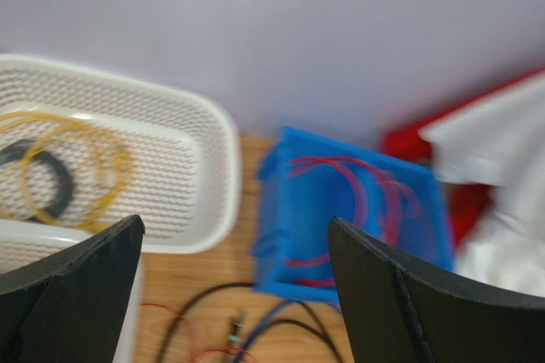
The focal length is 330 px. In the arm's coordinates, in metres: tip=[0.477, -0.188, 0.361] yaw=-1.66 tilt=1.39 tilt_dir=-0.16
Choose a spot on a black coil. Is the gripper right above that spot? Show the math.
Black coil: at (57, 170)
Going straight down, the gripper lands at: (142, 314)
Offset right in the image ≈ -0.142 m
Offset up in the image ≈ 0.173 m
Image right, in the arm's axes = (cos(yaw), sin(yaw)) = (cos(-1.66), sin(-1.66)) = (-0.089, -0.996)
Image up, in the arm's axes = (-sin(yaw), cos(yaw)) = (0.996, -0.089)
Move = offset right × image right + offset up × image up = -0.142 × (-0.089, -0.996) + 0.173 × (0.996, -0.089) = (0.185, 0.126) m
Goal = tip + move = (0.477, -0.188) + (0.185, 0.126) = (0.662, -0.062) m
Distance to move = √(0.185² + 0.126²) = 0.224 m
Lined up (within 0.02 m)? 0.224 ≥ 0.02, so no
